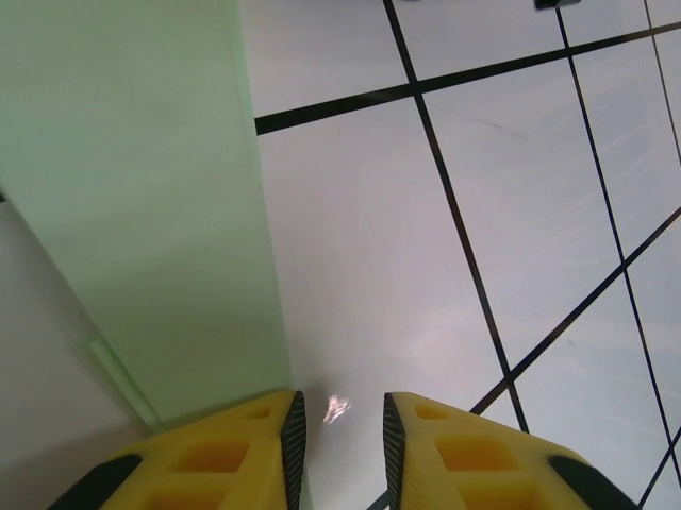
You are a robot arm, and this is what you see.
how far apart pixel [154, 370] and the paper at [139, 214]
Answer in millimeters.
Roughly 30 millimeters.
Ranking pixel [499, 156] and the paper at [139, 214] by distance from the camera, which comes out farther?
Pixel [499, 156].
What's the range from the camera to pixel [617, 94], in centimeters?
Roughly 20.4 centimeters.
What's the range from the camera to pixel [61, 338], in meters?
Roughly 0.074 meters.
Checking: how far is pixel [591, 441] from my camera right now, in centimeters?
Roughly 17.0 centimeters.
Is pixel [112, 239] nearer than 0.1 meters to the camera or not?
Yes.
